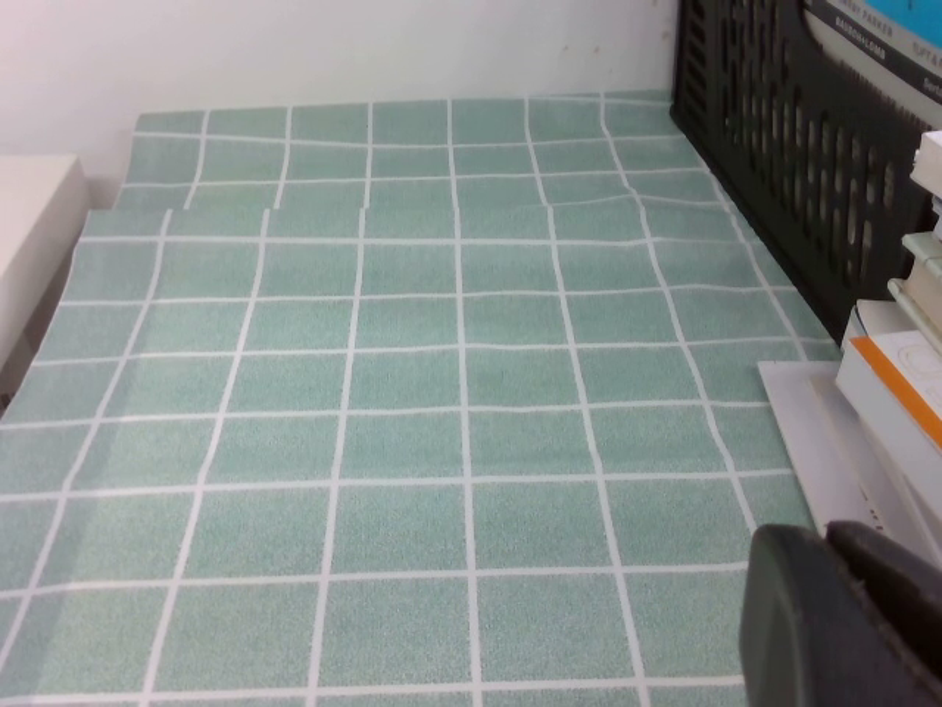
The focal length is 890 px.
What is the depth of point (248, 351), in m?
0.39
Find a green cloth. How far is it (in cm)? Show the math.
Position in the image: (443, 414)
Edges: (15, 399), (764, 399)
Span in the image = 764 - 15 = 749 px
Real span: about 30.4 cm
Depth = focal length * real span / span in the image = 890 * 30.4 / 749 = 36.1 cm
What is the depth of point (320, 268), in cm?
43.5
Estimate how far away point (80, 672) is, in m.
0.27
